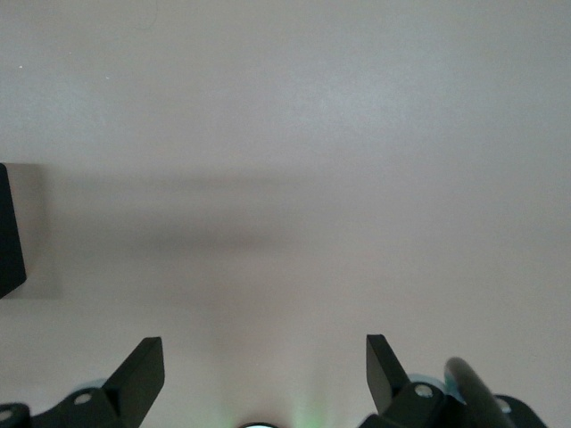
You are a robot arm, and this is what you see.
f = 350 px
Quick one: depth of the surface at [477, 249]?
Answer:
597 millimetres
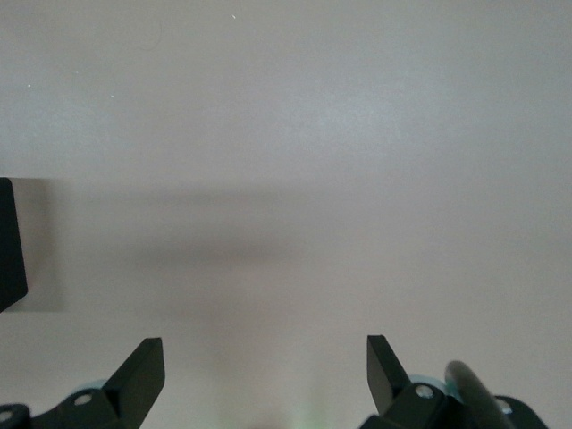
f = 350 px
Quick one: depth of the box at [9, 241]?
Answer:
591 millimetres
